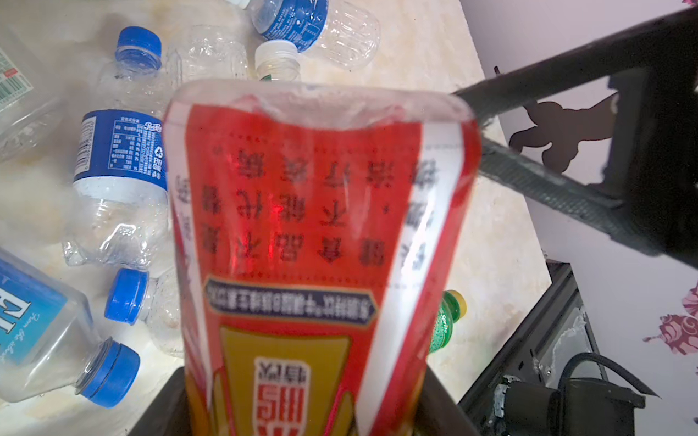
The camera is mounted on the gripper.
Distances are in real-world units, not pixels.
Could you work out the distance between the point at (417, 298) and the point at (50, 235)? 0.258 m
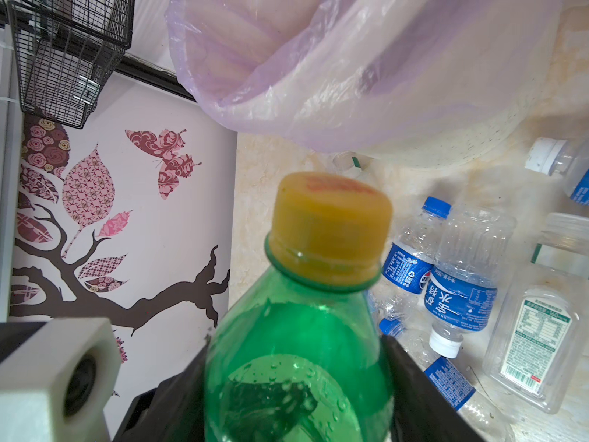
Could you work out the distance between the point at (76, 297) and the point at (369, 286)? 0.691 m
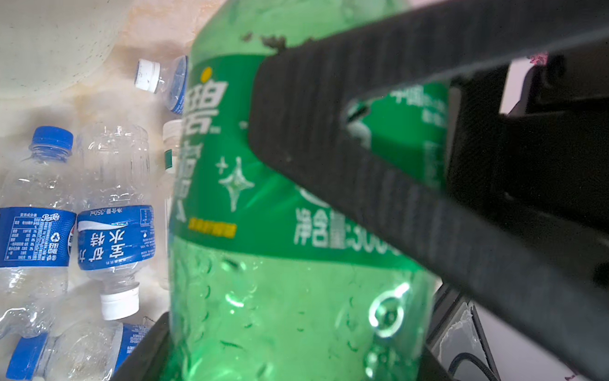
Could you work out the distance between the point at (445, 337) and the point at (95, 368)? 0.596 m
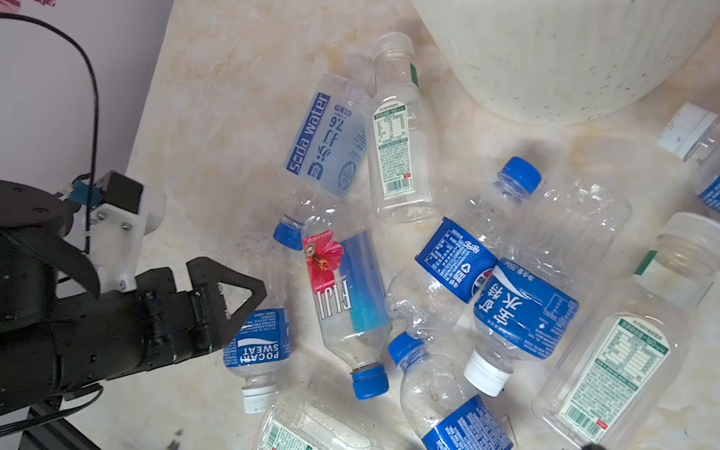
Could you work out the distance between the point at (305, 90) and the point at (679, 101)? 0.358 m
